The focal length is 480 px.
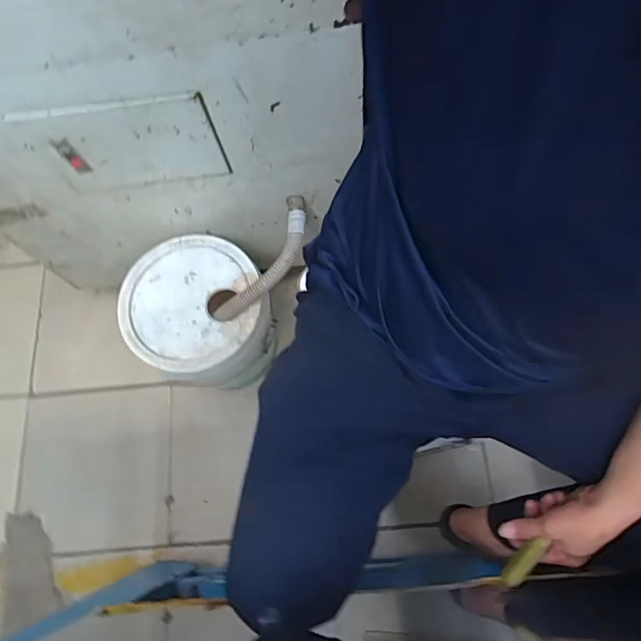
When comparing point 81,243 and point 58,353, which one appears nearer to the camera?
point 81,243

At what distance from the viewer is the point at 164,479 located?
1.220 meters

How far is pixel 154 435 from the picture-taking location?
124.4cm

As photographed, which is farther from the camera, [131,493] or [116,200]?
[131,493]

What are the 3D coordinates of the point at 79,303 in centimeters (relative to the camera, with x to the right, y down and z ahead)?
(-67.2, -4.7, 133.5)

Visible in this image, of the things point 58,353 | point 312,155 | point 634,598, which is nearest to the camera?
point 634,598

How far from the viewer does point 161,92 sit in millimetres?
693

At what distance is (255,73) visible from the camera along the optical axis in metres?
0.675

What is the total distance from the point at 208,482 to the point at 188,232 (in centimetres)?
63.1

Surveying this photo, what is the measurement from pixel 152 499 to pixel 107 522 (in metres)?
0.120

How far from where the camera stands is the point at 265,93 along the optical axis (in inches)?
27.97

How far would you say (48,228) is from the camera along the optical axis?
3.269 ft

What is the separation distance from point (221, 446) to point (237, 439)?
43 mm

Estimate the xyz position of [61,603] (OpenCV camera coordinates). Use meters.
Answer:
(-0.598, 0.655, 1.109)

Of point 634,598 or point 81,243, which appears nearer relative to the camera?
point 634,598

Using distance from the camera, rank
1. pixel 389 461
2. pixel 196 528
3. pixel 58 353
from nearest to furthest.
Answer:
pixel 389 461 → pixel 196 528 → pixel 58 353

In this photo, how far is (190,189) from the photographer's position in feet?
2.979

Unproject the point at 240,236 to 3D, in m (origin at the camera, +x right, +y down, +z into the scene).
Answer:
(-0.177, -0.186, 1.063)

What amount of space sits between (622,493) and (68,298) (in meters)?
1.335

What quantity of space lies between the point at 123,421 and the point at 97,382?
14.6 centimetres

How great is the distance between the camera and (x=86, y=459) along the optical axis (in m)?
1.233

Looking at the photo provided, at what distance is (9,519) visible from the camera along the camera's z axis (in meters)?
1.218

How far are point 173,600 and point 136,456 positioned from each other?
0.585 metres
